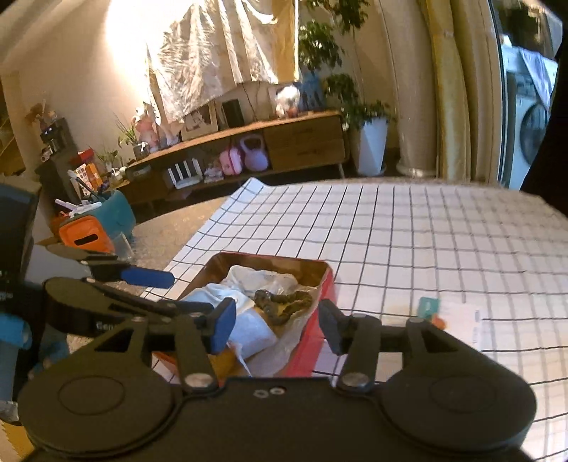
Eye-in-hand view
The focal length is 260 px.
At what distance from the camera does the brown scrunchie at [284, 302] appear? About 299 mm.
